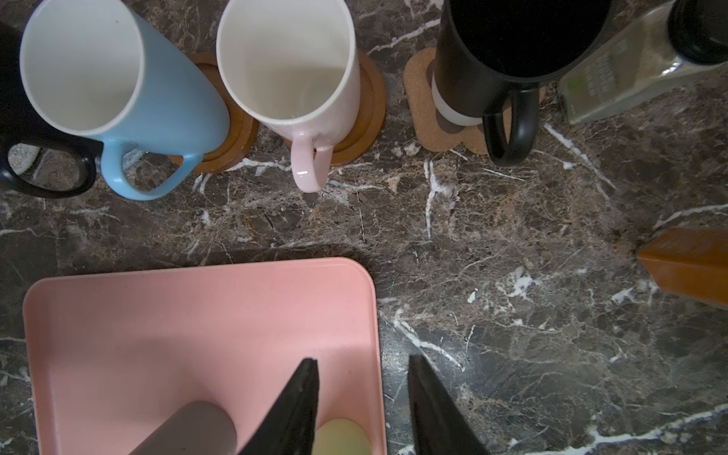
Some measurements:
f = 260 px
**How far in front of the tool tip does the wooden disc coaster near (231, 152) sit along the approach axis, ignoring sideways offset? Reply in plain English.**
The along-axis distance from the fingertips to the wooden disc coaster near (231, 152) works out to 19.6cm.

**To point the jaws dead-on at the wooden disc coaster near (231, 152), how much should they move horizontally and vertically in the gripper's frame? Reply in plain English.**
To center the wooden disc coaster near (231, 152) on the tool axis, the gripper moves 12.8cm left and 3.4cm up.

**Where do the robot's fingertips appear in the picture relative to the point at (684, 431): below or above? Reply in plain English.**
The robot's fingertips appear above the point at (684, 431) in the picture.

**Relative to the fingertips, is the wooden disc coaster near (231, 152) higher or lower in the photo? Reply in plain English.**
In the photo, the wooden disc coaster near (231, 152) appears higher than the fingertips.

